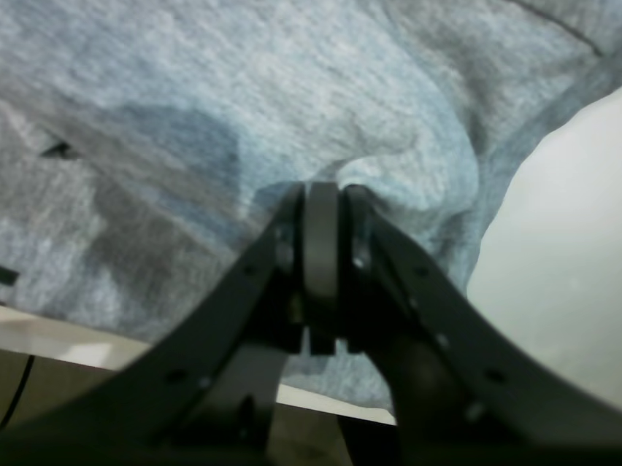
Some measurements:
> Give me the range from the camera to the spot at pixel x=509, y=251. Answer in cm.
17.7 centimetres.
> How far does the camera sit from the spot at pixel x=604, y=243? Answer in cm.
18.1 centimetres.
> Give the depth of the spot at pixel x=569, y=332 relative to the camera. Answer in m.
Roughly 0.201 metres from the viewpoint.
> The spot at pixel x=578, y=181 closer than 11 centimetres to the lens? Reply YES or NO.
NO
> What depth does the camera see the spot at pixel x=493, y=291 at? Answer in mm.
The spot at pixel x=493, y=291 sits about 183 millimetres away.
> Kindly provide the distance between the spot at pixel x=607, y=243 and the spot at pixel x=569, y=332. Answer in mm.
approx 53 millimetres
